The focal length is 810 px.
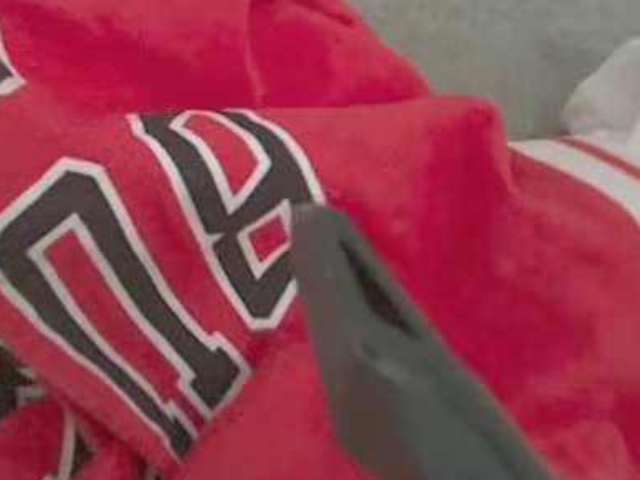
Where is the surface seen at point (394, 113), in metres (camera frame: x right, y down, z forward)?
(0.014, -0.025, 0.166)

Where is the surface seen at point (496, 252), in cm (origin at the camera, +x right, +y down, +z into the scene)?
(3.2, 0.2, 16.6)

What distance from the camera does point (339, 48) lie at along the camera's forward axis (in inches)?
7.15

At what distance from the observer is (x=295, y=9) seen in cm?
18.1

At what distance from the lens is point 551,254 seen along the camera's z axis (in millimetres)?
166

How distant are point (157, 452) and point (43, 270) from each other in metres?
0.035

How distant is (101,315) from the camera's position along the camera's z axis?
5.43 inches

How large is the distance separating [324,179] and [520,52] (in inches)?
5.03

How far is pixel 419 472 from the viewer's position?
0.253ft

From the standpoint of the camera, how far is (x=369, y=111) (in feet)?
0.538

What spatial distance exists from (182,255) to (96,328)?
0.020 metres

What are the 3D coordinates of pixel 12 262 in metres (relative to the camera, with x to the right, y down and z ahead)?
(-0.050, 0.004, 0.128)

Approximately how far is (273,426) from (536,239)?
61 millimetres

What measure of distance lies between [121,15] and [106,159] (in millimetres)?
36

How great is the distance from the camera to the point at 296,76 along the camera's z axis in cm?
17.8

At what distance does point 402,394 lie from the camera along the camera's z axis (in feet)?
0.264

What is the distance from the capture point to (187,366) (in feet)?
0.485
